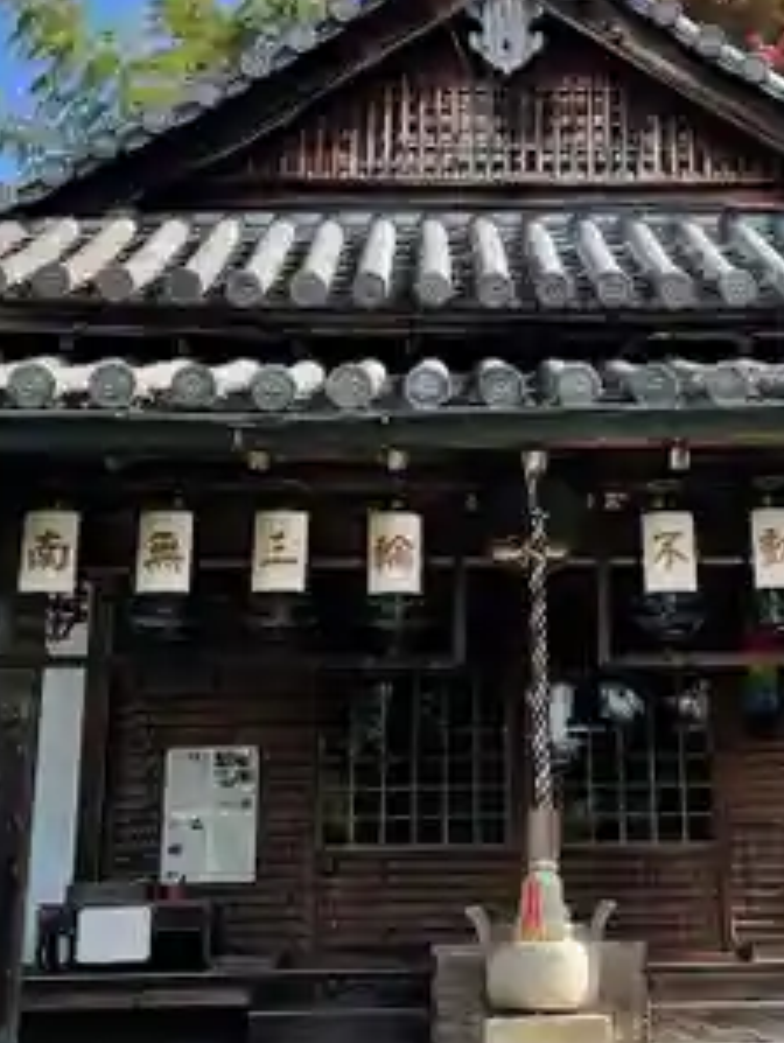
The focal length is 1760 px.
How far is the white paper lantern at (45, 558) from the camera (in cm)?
735.9
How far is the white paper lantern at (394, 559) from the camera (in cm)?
736.7
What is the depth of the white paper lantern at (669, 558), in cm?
744.5
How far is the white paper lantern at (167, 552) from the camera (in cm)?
734.4
